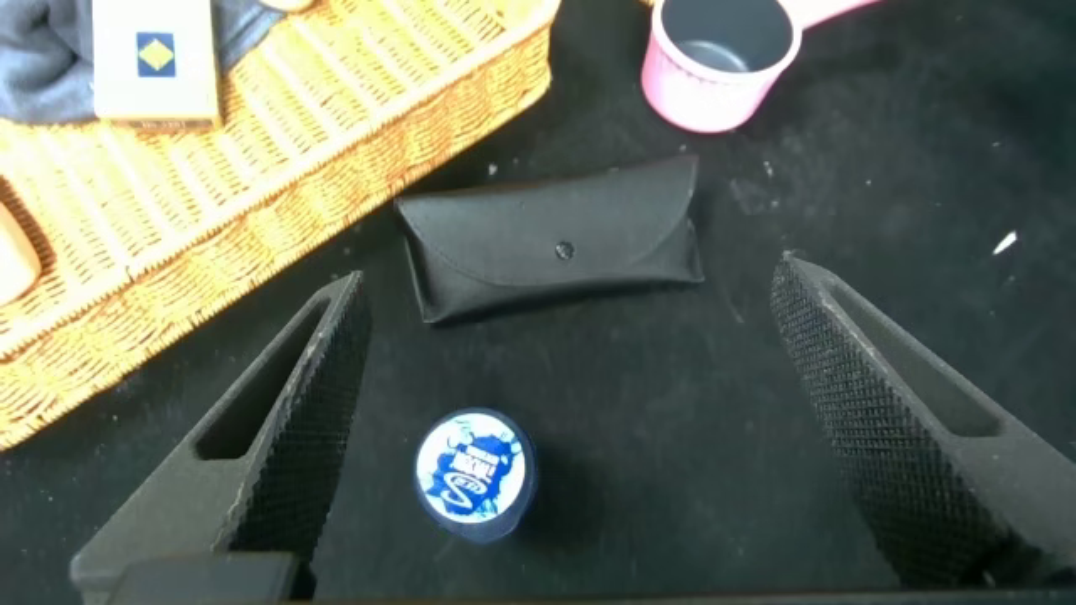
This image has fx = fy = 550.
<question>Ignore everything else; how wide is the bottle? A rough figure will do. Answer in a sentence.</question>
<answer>The bottle is approximately 0.05 m in width.</answer>
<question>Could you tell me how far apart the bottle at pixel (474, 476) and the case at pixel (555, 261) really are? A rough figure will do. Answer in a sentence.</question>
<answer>From the bottle to the case it is 0.13 m.</answer>
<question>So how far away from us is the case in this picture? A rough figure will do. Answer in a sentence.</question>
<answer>The case sits 0.29 m from the camera.</answer>
